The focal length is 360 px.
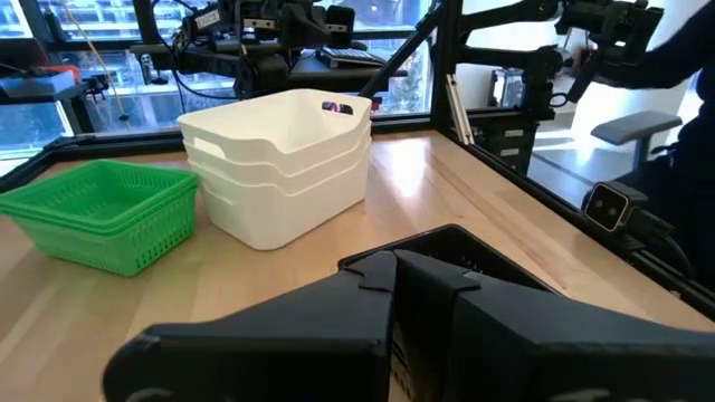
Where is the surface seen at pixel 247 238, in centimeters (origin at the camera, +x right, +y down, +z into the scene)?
(-13.0, 3.9, 41.5)

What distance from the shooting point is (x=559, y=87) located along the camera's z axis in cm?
91.3

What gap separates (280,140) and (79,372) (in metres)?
0.361

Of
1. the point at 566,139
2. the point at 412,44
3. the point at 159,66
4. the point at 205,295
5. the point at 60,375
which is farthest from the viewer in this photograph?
the point at 566,139

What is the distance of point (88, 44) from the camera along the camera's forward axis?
2.496m

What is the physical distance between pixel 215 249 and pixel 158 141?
41.7cm

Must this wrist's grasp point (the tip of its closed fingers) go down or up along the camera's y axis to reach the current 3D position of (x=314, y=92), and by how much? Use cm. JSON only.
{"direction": "up", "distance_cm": 18.5}

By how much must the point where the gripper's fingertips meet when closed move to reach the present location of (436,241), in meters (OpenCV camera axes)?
(0.056, 0.014, 0.209)

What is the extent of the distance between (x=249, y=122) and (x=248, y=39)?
0.796ft

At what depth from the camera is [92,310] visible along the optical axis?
33.5cm

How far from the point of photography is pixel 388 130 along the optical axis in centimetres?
82.8

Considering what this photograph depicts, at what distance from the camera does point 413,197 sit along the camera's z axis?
1.763 feet

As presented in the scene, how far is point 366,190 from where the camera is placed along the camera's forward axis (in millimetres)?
557

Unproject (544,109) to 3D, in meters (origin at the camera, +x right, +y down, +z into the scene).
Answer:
(0.458, -0.236, 0.894)

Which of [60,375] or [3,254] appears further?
[3,254]

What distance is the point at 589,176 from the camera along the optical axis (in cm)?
291.7

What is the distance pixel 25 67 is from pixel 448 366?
2.250 metres

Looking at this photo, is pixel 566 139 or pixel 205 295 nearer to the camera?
pixel 205 295

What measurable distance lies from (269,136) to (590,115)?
3.533 meters

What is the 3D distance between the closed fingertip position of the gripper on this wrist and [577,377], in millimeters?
74

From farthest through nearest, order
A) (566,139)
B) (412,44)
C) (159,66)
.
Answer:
(566,139) > (159,66) > (412,44)

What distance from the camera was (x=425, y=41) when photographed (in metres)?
0.795

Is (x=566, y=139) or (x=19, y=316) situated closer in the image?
(x=19, y=316)

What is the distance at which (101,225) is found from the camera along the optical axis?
342 millimetres

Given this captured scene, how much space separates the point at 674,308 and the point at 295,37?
58.4 cm

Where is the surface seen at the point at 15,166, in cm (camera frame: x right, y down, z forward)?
(-59.7, -6.5, 61.8)

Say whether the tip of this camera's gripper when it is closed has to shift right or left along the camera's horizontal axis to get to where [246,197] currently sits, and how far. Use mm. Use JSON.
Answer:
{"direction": "left", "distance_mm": 126}
